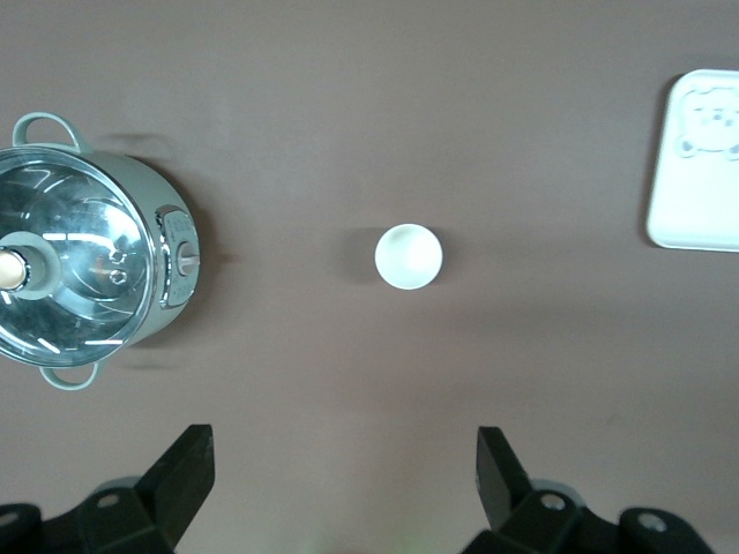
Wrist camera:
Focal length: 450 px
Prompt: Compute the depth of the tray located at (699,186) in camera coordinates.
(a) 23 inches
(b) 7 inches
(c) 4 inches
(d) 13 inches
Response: (a)

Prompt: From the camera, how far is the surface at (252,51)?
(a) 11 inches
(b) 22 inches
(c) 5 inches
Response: (b)

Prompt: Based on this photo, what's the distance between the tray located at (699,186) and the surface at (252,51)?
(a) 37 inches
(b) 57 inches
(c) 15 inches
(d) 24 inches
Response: (d)

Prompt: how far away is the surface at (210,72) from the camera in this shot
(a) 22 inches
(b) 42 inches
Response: (a)

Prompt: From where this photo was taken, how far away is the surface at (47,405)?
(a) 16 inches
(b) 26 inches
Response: (b)

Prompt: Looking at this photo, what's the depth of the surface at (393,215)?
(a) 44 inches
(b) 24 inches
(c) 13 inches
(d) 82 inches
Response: (b)

